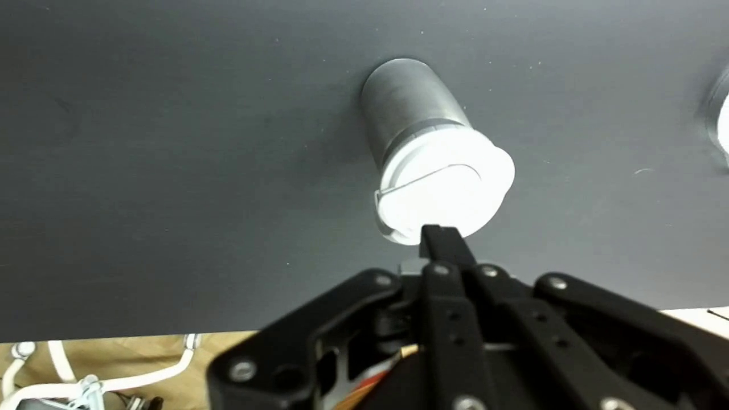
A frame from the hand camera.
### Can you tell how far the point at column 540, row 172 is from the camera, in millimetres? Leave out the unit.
560

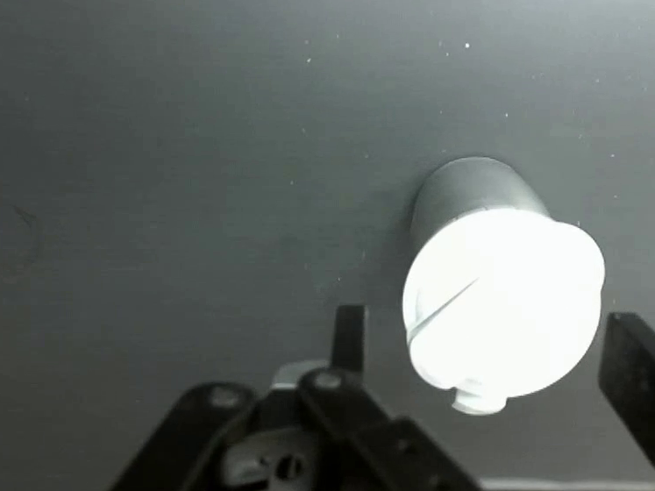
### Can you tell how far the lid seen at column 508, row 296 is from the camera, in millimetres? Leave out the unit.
280

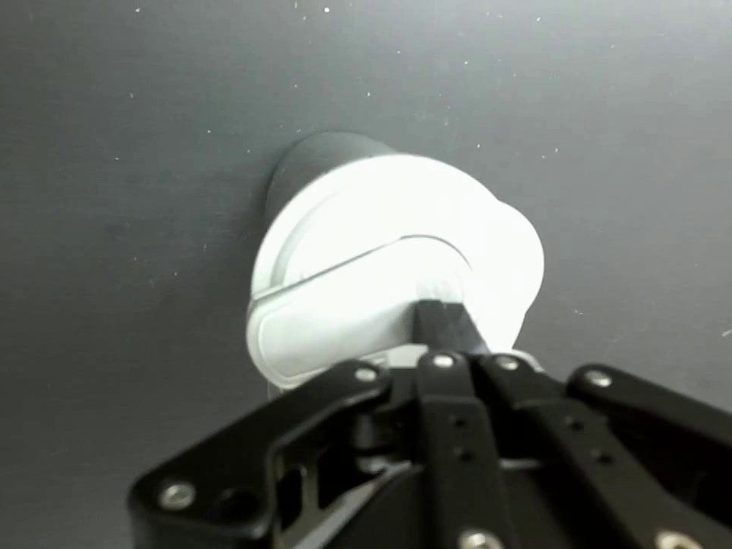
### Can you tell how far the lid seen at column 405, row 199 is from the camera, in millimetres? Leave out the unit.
174

